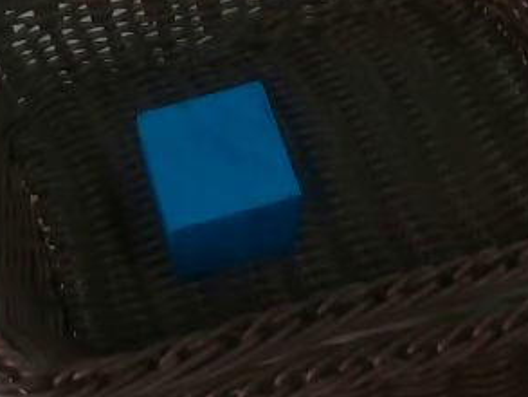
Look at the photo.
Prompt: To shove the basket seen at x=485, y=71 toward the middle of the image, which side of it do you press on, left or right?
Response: Right.

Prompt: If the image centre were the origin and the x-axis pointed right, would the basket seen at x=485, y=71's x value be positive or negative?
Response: Positive.

